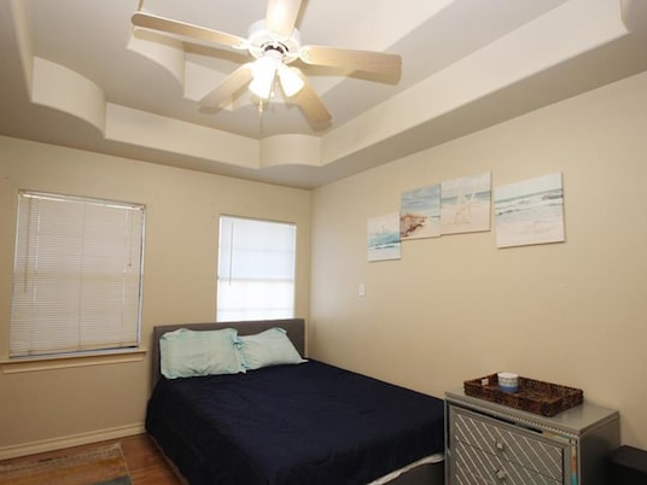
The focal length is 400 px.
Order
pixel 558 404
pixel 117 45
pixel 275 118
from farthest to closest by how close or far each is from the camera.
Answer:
pixel 275 118, pixel 117 45, pixel 558 404

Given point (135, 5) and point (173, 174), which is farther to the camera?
point (173, 174)

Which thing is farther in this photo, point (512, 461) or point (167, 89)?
point (167, 89)

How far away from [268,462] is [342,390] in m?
1.18

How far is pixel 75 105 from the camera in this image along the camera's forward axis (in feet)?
8.92

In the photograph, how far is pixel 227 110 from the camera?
328 centimetres

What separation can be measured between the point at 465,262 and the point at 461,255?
6 cm

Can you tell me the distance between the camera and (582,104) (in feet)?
7.12

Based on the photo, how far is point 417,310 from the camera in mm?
3105

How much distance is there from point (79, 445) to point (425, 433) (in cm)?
274

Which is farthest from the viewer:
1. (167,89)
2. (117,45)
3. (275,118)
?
(275,118)

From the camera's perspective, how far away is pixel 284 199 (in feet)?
14.4

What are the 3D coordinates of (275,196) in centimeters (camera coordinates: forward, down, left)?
(435, -50, 51)

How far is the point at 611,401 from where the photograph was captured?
1.94 metres

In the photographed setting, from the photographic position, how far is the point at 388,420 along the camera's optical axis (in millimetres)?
2247

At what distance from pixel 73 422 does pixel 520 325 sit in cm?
345

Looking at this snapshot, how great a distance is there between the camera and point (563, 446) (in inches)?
66.4

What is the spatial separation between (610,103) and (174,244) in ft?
11.3

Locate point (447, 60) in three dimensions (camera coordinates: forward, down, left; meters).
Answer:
(2.40, -1.10, -0.76)

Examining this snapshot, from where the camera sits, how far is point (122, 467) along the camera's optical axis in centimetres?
282

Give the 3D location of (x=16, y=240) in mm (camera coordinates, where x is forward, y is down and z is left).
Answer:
(3131, -10, 2310)

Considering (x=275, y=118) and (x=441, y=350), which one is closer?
(x=441, y=350)

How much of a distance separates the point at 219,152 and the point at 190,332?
1622 millimetres
